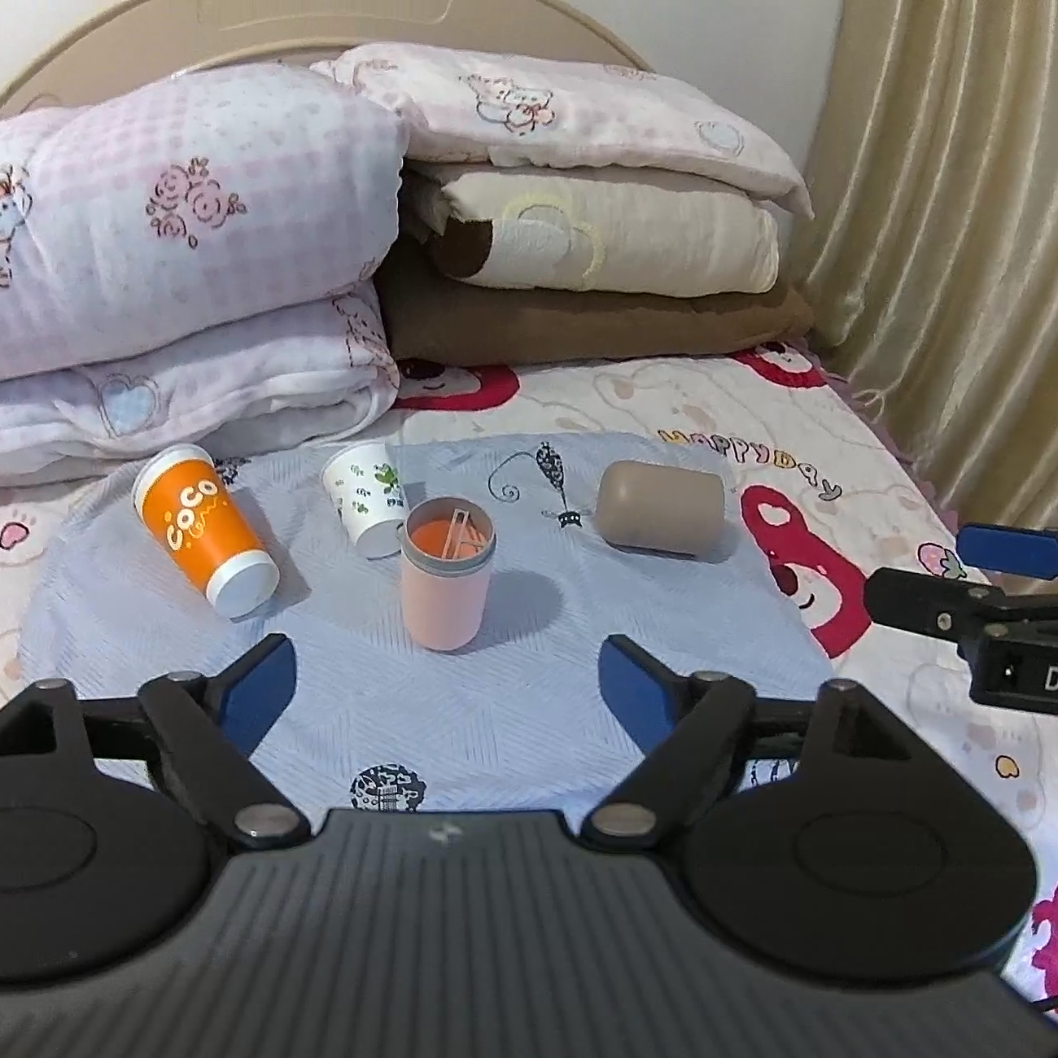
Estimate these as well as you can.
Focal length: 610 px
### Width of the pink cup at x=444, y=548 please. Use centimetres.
5.8 centimetres

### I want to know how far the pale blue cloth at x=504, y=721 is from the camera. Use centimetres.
41.0 centimetres

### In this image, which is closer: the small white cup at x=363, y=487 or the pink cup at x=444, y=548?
The pink cup

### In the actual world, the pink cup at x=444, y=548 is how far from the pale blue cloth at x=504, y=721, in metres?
0.135 metres

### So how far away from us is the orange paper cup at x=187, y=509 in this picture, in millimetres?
442 millimetres

